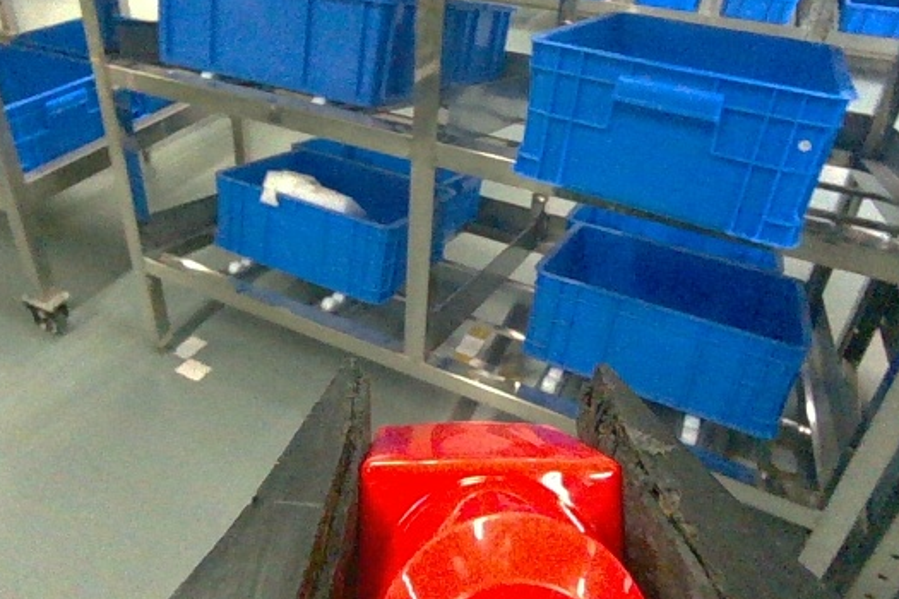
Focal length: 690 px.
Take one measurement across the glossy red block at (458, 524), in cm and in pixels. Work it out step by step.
Actual size: about 3.0 cm
Edge pixels: (362, 524), (622, 524)
Size in the image = 622 - 362 = 260 px
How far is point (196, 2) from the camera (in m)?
1.154
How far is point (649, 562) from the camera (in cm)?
7.3
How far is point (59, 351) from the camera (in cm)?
156.9
